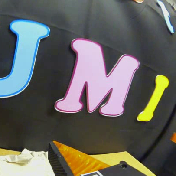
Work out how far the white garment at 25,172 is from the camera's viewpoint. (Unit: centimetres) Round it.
44 cm.
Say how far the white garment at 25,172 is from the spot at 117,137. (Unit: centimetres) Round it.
50 cm.
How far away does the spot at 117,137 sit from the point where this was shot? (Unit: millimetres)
725 mm.
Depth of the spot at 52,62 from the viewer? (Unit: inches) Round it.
18 in.
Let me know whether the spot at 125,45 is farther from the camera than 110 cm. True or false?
False.
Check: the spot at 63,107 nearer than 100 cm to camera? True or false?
True.
